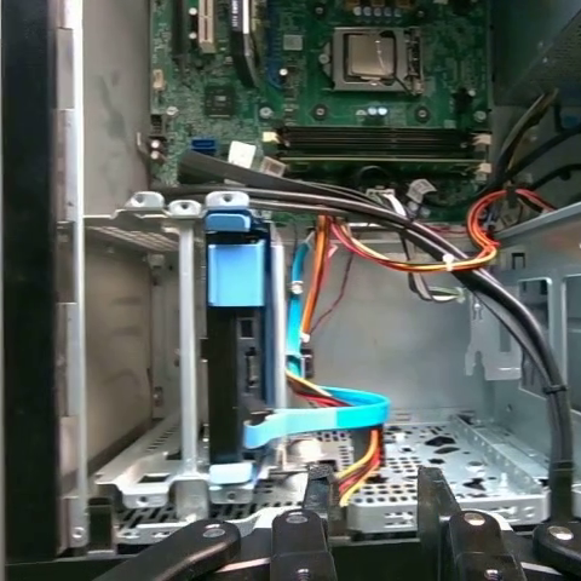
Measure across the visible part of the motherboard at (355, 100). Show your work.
Physical span ≈ 24.3 cm
Opposite edges: (151, 100), (487, 100)
Apparent span = 487 − 151 = 336 px
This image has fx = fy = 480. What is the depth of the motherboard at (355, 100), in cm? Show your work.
Distance = focal length × physical span ÷ apparent span = 480 × 24.3 ÷ 336 = 34.7 cm
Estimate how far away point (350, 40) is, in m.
0.340
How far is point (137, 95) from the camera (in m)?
0.316
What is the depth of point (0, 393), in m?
0.171
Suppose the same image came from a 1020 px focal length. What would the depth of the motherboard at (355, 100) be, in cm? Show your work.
Distance = focal length × physical span ÷ apparent span = 1020 × 24.3 ÷ 336 = 73.8 cm
